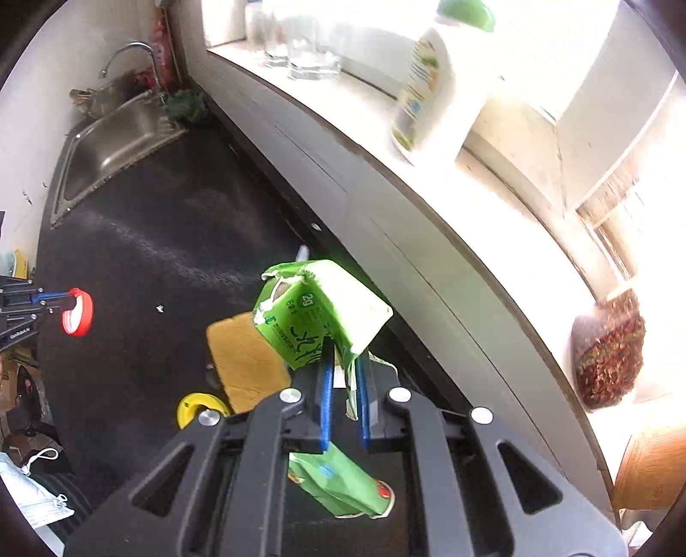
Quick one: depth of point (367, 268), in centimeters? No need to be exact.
28 cm.
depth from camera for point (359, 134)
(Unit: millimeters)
Roughly 186 mm from the viewpoint.
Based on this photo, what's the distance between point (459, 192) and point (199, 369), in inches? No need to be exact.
12 in
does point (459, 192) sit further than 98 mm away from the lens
yes
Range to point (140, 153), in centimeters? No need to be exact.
Depth: 38 cm.
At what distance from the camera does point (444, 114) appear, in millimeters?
About 124 mm from the camera.
